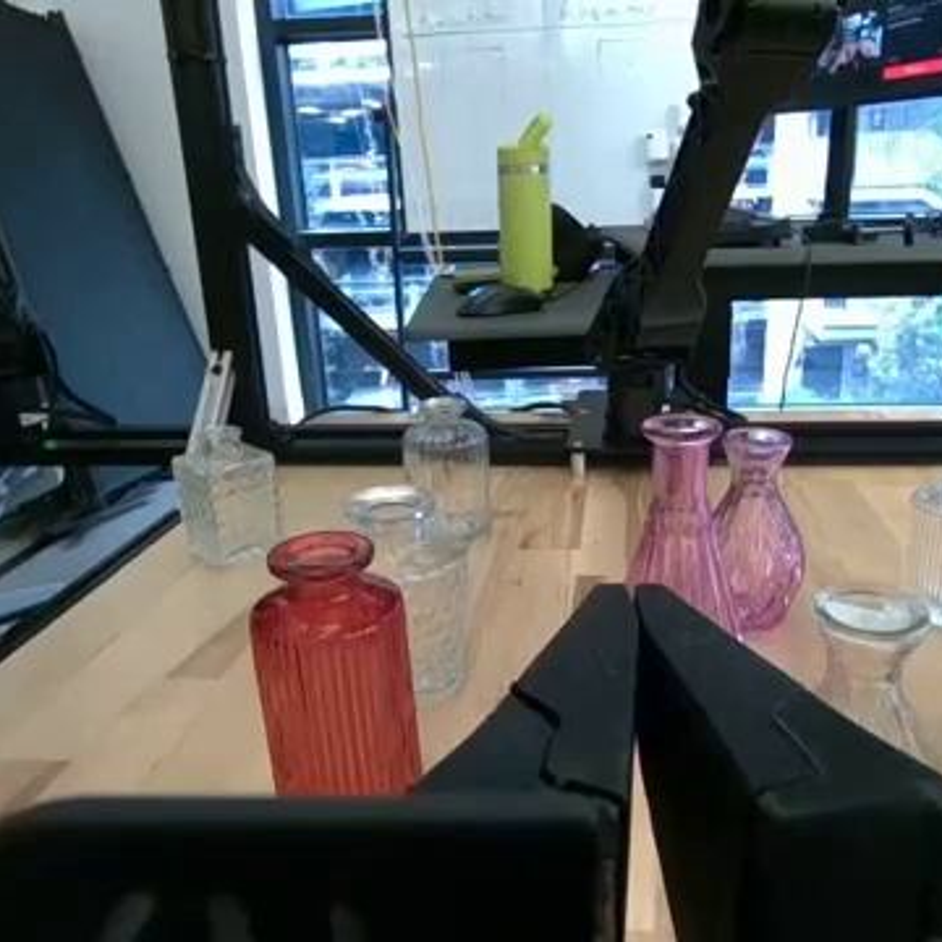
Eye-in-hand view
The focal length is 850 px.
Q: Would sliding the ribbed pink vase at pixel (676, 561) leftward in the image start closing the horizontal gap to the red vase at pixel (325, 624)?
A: yes
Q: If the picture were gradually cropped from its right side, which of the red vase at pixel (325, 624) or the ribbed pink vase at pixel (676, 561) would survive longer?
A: the red vase
